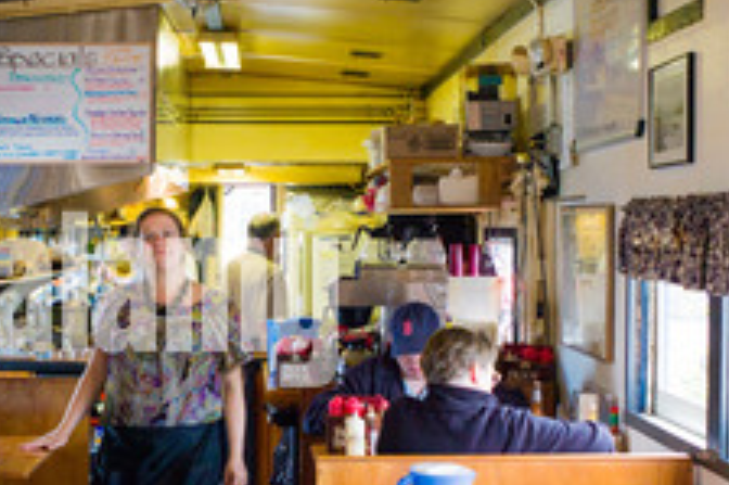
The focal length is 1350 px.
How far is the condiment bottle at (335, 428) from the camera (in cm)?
483.2
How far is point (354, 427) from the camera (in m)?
4.566
